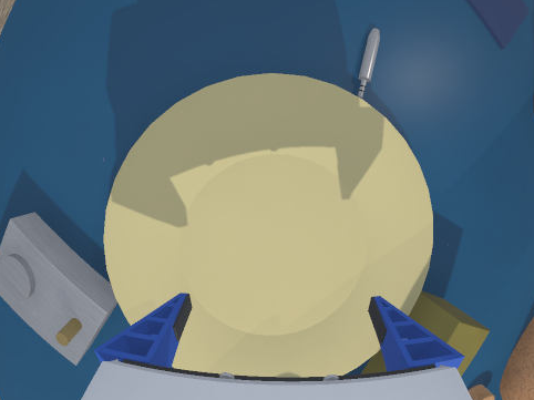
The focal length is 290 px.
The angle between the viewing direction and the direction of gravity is 9°.
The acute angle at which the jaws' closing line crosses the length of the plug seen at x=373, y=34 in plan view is 75°.
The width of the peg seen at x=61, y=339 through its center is 0.9 centimetres.
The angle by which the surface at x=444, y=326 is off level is 90°.
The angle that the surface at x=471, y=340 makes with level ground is 0°.
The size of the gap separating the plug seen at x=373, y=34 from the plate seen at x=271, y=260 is 1.4 centimetres.
